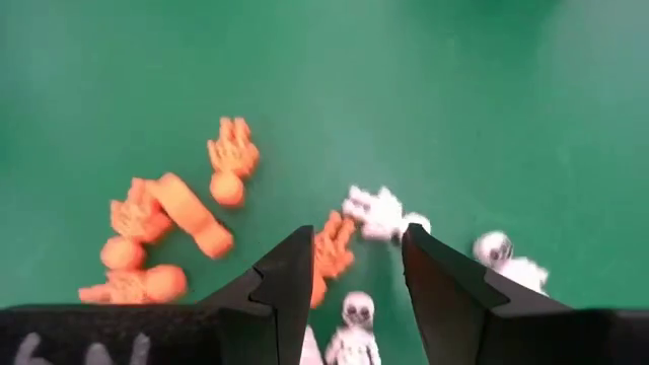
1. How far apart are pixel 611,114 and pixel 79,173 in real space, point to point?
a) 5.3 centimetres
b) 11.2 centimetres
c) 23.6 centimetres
c)
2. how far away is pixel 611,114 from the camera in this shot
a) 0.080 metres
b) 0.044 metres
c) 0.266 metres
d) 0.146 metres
d)
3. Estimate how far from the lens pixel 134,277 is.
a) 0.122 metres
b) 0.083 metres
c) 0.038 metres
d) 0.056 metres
a)
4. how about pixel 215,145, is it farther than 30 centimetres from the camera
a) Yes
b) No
b)
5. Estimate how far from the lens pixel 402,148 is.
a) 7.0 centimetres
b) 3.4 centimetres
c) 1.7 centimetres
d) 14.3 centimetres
d)
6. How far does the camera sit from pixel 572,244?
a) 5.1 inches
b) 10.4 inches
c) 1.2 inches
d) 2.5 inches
a)
